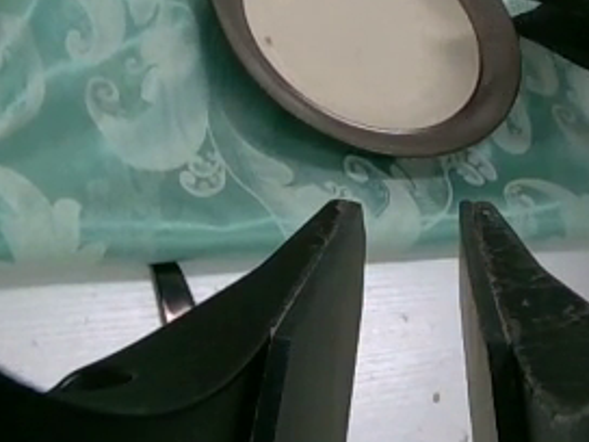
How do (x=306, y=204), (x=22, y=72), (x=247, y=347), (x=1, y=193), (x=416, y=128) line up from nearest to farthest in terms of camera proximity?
(x=247, y=347) → (x=1, y=193) → (x=22, y=72) → (x=306, y=204) → (x=416, y=128)

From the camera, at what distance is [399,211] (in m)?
0.50

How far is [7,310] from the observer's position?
41.3cm

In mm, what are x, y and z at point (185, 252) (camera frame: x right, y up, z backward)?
(-53, -15, -444)

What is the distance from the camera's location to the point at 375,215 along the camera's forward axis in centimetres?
49.1

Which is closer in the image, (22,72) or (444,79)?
(22,72)

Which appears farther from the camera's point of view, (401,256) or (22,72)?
(401,256)

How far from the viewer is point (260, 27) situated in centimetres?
52.5

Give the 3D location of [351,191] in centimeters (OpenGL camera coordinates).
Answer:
(3.4, 1.7, -49.6)

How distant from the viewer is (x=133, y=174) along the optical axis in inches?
17.67

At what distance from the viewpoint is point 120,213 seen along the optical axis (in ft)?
1.42

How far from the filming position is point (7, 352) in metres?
0.41

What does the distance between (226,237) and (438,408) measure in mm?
146

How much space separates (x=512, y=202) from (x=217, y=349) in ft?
1.53

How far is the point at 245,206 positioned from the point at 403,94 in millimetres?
145

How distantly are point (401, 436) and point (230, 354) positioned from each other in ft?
1.26

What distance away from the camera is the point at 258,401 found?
0.08 m

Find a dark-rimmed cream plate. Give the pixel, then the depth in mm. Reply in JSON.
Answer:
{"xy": [364, 16], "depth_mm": 563}
